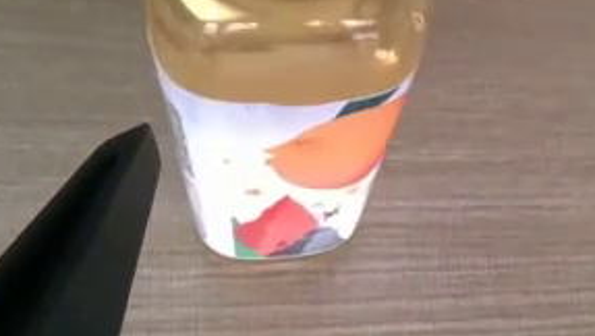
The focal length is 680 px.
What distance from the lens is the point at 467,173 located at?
27.0 centimetres

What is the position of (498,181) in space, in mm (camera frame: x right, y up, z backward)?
(83, -6, -271)

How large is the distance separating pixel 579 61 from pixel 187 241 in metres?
0.196

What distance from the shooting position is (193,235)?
251mm

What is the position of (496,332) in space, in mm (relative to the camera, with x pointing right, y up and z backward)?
(74, -61, -244)

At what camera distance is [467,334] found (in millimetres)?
243

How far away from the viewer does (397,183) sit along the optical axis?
0.868 ft

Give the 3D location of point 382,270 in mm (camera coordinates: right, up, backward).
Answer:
(32, -38, -249)

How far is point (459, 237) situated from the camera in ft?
0.846

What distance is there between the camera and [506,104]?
0.288 metres

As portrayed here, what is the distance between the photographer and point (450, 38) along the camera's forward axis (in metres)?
0.298

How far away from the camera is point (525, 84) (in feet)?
0.968

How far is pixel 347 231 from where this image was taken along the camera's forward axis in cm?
23.9
